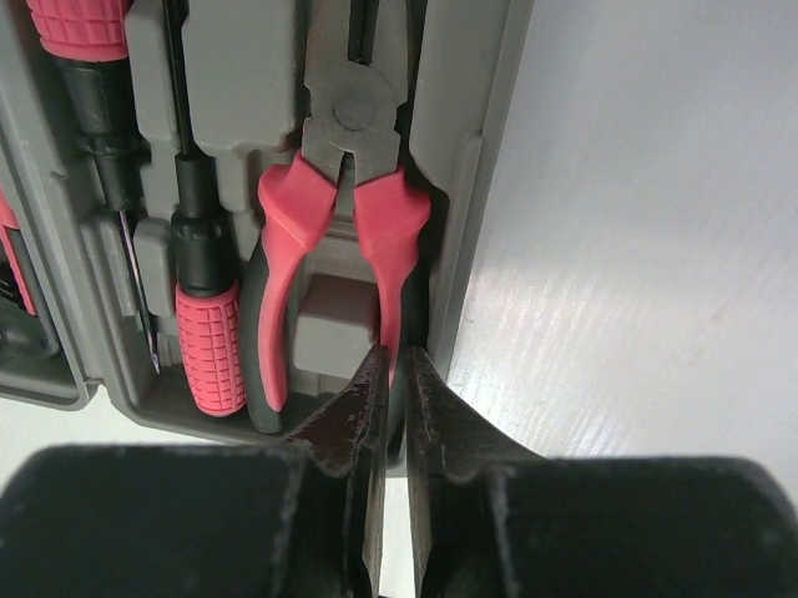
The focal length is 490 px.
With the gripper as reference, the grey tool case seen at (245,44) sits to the left.
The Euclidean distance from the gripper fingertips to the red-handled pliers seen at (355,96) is 74 millimetres.
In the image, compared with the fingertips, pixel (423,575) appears lower.
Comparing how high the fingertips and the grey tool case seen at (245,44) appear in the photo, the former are lower.
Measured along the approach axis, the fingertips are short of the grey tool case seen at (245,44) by 33 millimetres.
